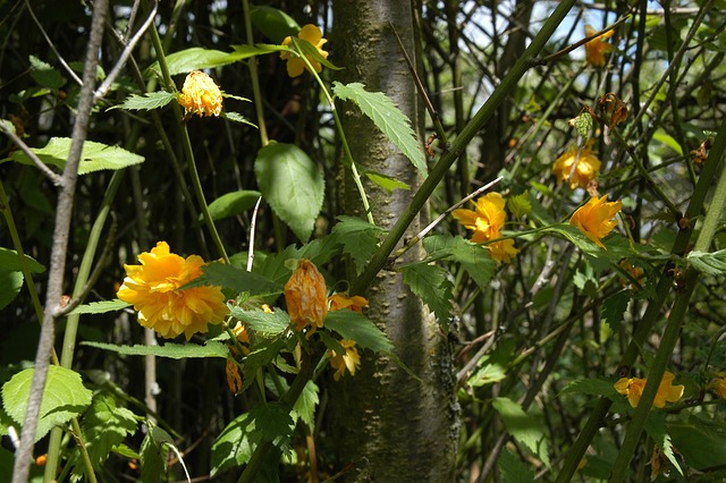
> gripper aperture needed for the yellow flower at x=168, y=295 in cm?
4.6
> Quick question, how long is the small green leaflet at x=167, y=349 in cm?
6.1
